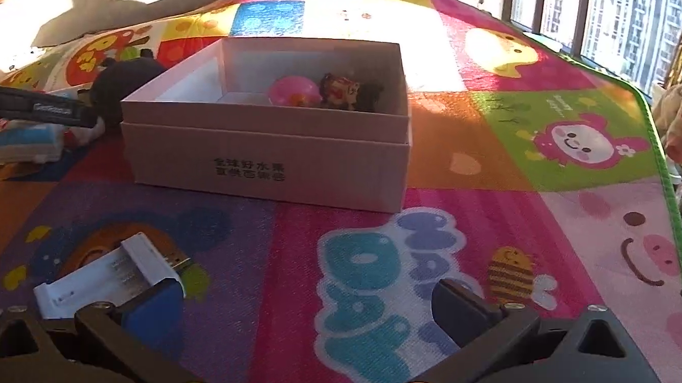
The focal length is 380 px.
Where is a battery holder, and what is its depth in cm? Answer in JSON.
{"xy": [112, 278], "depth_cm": 18.4}
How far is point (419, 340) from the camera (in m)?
0.165
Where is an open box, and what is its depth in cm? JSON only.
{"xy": [271, 133], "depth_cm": 22.6}
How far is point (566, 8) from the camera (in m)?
2.293
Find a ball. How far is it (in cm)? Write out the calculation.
Pixel: (294, 92)
Edges: (268, 90), (319, 92)
Apparent size = √((319 - 268)² + (92 - 90)²) = 51 px
Real size ≈ 4.9 cm
Depth = focal length × real size / apparent size = 380 × 4.9 / 51 = 36.5 cm
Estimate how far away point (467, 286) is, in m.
0.191
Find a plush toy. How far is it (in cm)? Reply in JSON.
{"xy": [125, 84], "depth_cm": 32.3}
